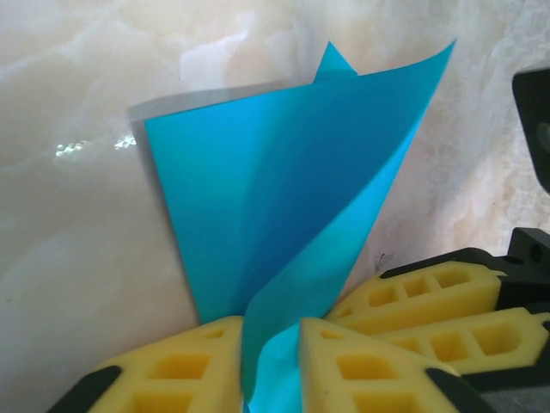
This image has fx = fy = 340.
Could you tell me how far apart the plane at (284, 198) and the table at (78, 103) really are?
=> Measured in 3D, the distance from the plane at (284, 198) to the table at (78, 103) is 5.0 centimetres.
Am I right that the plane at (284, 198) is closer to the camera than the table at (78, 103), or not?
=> No.
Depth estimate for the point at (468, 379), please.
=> Measured from the camera, the point at (468, 379) is 7.0 centimetres away.
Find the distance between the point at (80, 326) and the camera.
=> The point at (80, 326) lies at roughly 6.8 centimetres from the camera.
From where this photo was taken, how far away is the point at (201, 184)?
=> The point at (201, 184) appears at a camera distance of 7.7 centimetres.
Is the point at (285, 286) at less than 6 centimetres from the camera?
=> No.
